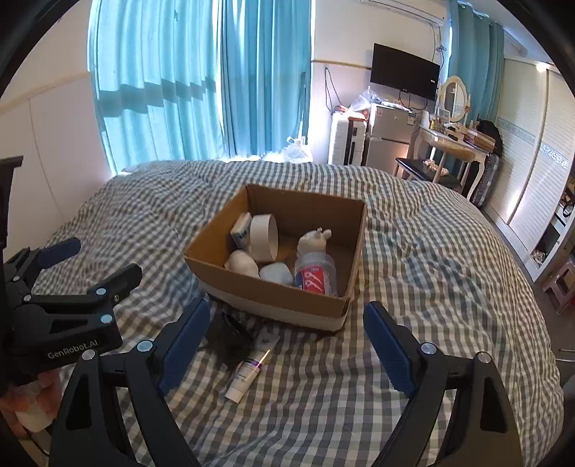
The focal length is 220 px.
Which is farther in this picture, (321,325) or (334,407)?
(321,325)

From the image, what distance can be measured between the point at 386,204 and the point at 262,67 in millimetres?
2095

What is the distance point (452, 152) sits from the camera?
1.050m

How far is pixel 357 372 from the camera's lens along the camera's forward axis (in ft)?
0.713

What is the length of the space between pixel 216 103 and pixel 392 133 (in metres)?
1.728

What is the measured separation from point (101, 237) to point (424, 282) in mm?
629

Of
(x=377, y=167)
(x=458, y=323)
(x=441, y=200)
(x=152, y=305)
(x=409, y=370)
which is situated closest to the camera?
(x=409, y=370)

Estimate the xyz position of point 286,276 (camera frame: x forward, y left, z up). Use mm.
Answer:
(349, 2, -55)

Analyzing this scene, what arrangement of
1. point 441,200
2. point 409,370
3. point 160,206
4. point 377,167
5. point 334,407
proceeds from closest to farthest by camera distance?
point 409,370 → point 334,407 → point 160,206 → point 441,200 → point 377,167

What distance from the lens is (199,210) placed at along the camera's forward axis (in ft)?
1.676

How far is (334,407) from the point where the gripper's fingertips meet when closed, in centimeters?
15.6

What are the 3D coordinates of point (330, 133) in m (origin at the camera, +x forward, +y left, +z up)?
(2.073, -0.450, 1.113)

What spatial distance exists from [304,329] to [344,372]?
0.294 feet

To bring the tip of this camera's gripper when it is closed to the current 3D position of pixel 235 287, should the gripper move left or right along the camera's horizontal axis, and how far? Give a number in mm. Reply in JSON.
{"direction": "left", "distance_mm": 65}

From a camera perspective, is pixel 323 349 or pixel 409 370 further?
pixel 323 349

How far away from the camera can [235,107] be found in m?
2.001

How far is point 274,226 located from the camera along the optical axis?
39.7 centimetres

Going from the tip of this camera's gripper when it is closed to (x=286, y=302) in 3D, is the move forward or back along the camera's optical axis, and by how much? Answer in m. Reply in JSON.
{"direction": "forward", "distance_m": 0.122}

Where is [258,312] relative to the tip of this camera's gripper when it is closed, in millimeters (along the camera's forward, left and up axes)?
(165, 41, -62)

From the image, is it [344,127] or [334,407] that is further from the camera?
[344,127]

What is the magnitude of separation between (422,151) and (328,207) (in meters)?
2.171

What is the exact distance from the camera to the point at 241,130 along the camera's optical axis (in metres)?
2.183

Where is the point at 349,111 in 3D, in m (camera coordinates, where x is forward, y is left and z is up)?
(1.698, -0.558, 1.176)

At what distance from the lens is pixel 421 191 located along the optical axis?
0.588 meters

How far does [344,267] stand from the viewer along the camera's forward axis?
1.229 ft

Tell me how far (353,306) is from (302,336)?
0.294 ft

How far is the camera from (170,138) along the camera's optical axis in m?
1.269
